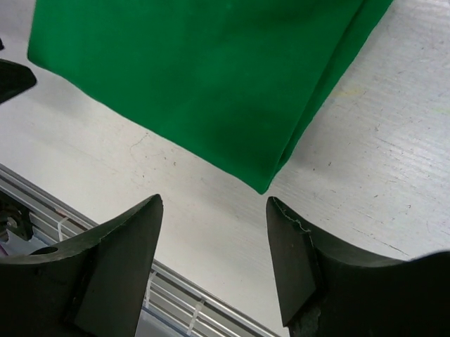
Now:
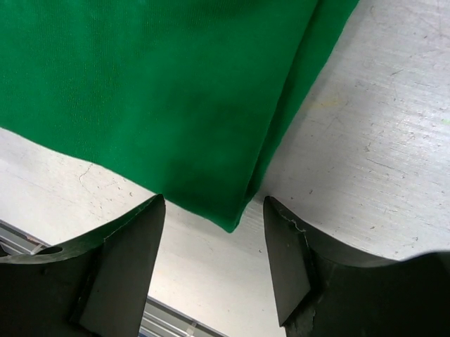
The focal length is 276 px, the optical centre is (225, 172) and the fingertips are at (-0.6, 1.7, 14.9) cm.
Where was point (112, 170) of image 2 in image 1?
[167, 138]
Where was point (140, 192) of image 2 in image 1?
[183, 161]
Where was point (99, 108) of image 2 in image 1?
[174, 83]
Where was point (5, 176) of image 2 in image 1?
[58, 144]
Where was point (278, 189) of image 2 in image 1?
[304, 161]
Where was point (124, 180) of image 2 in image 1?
[173, 150]
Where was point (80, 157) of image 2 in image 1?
[143, 125]
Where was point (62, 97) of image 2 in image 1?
[148, 71]
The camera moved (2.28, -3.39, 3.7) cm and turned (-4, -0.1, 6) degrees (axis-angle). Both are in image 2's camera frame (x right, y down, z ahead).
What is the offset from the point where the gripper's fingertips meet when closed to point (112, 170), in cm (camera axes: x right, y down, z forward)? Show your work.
In image 1: (167, 138)
Lens distortion: small
Without the rotation = (167, 138) rotated by (4, 0.1, -6) degrees = (163, 125)
Shift in x = 163 - 112 = 51 px
Pixels from centre = 163 - 225 = -62 px
Depth = (focal length * move right - pixels from centre * move ahead) / shift = (276 * 2.28 - (-62) * 3.7) / 51 = (629.28 - (-229.4)) / 51 = 858.68 / 51 = 16.8 cm
Right of the camera = (x - centre x) * depth / focal length = (112 - 225) * 16.8 / 276 = -6.9 cm
Down from the camera = (y - centre y) * depth / focal length = (170 - 172) * 16.8 / 276 = -0.1 cm
Offset = (right, down, depth) - fingertips = (-6.9, -0.1, 16.8) - (-0.6, 1.7, 14.9) = (-6.3, -1.8, 1.9) cm
Is that point where the fingertips would close? no
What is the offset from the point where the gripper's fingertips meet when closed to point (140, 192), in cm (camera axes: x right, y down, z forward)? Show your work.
In image 1: (183, 161)
Lens distortion: small
Without the rotation = (183, 161) rotated by (4, 0.1, -6) degrees = (181, 146)
Shift in y = 146 - 192 = -46 px
Pixels from centre = 146 - 172 = -26 px
Depth = (focal length * move down - pixels from centre * move ahead) / shift = (276 * (-3.39) - (-26) * 3.7) / (-46) = (-935.64 - (-96.2)) / (-46) = -839.44 / (-46) = 18.2 cm
Right of the camera = (x - centre x) * depth / focal length = (140 - 225) * 18.2 / 276 = -5.6 cm
Down from the camera = (y - centre y) * depth / focal length = (192 - 172) * 18.2 / 276 = 1.3 cm
Offset = (right, down, depth) - fingertips = (-5.6, 1.3, 18.2) - (-0.6, 1.7, 14.9) = (-5.0, -0.4, 3.3) cm
Is that point where the fingertips would close? no
